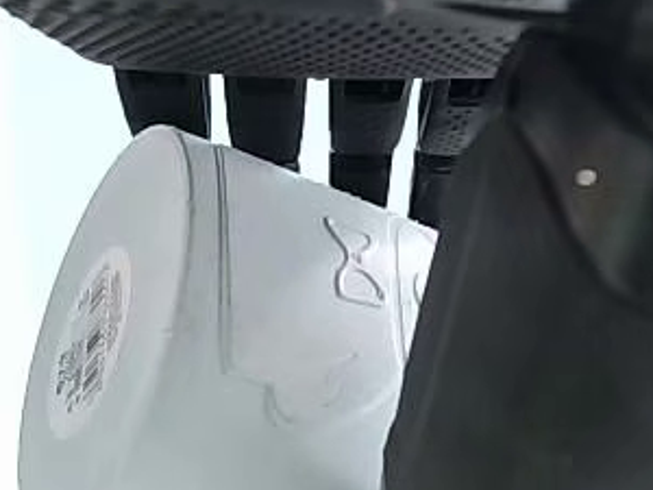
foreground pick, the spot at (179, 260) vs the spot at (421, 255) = The spot at (179, 260).
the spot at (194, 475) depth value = 83 millimeters.
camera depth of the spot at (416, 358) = 63 millimeters.
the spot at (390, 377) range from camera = 93 millimeters.
